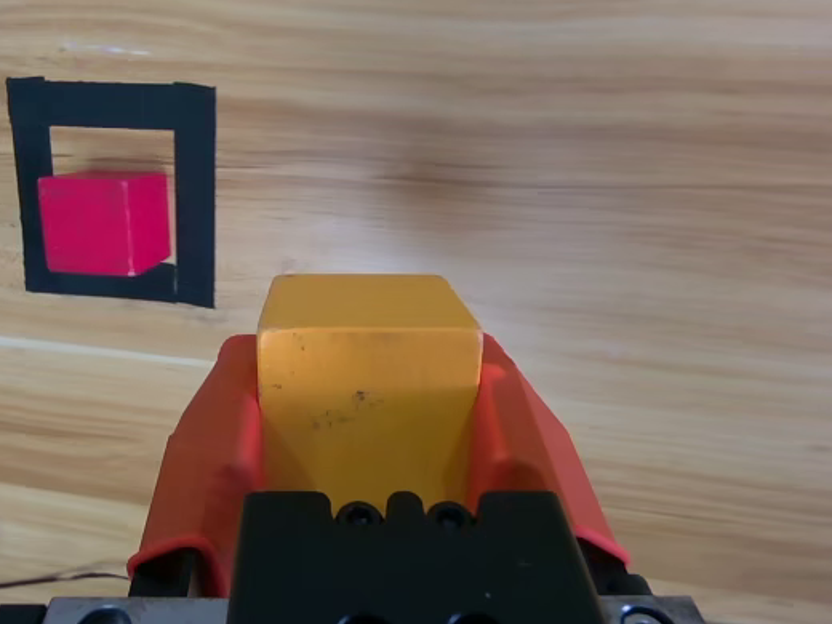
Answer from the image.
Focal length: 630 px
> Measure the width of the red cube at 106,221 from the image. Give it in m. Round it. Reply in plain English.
The estimated width of the red cube at 106,221 is 0.05 m.
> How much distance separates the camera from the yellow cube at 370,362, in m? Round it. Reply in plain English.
In this image, the depth of the yellow cube at 370,362 is roughly 0.12 m.
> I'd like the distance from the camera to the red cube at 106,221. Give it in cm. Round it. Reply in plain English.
The distance from the camera to the red cube at 106,221 is 26 cm.
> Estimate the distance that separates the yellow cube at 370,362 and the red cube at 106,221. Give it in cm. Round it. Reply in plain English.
The red cube at 106,221 lies at a distance from the yellow cube at 370,362 of about 18 cm.
